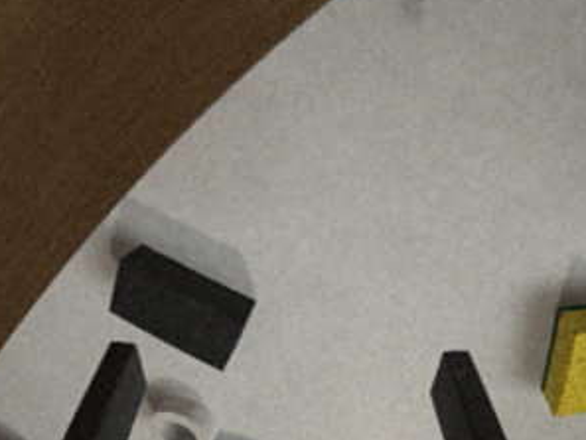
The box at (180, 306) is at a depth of 23.7 cm.
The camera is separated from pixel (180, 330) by 24.2 cm.
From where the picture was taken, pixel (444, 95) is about 20.6 cm away.
